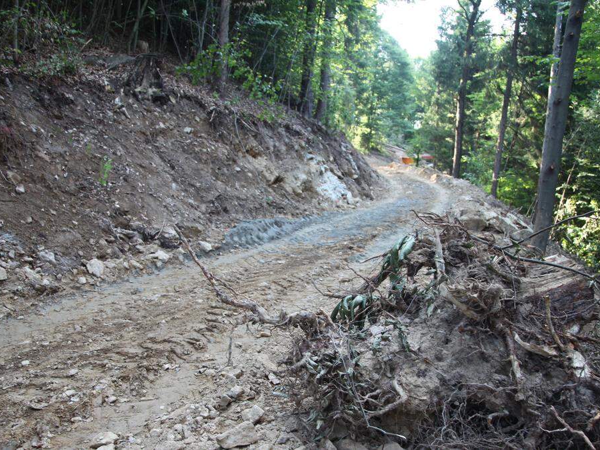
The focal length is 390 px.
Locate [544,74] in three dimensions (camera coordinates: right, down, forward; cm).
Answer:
(994, -614, 1609)

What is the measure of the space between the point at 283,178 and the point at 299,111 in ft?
23.2

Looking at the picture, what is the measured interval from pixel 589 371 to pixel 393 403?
1.24 metres

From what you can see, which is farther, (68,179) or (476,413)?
(68,179)

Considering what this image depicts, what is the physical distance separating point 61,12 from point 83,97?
1.88m

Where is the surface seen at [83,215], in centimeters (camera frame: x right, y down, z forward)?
(-325, -15, 576)

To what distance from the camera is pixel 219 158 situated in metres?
9.18

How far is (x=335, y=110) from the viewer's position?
1758 cm

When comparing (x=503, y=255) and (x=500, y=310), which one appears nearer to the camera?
(x=500, y=310)

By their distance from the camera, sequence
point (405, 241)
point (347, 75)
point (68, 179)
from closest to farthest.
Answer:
1. point (405, 241)
2. point (68, 179)
3. point (347, 75)

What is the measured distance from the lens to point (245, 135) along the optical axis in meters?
10.5

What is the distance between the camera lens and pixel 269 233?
7944mm

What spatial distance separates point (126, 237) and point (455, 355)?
5.08m

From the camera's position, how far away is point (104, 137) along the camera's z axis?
7131 mm

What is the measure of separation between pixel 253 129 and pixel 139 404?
8838 mm

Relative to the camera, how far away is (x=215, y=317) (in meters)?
4.42

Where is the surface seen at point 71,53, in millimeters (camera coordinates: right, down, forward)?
(-4492, -3370, 7513)

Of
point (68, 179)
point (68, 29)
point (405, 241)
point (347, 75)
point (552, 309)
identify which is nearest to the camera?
point (552, 309)

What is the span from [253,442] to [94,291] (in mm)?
3386

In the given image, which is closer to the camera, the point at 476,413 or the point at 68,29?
the point at 476,413

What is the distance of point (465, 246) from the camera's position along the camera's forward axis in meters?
3.25

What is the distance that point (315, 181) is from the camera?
474 inches

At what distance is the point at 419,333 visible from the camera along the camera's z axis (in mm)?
2772
